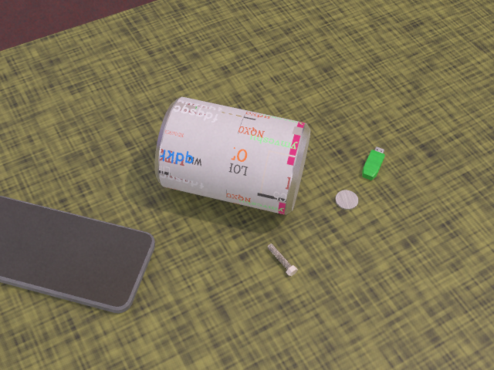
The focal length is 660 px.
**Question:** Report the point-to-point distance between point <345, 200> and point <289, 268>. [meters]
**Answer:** 0.085

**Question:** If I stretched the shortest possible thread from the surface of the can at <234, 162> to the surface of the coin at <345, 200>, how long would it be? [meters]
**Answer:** 0.031

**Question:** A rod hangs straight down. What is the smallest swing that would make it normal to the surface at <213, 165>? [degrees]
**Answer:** 55

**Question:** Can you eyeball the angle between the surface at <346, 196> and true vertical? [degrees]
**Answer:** 90

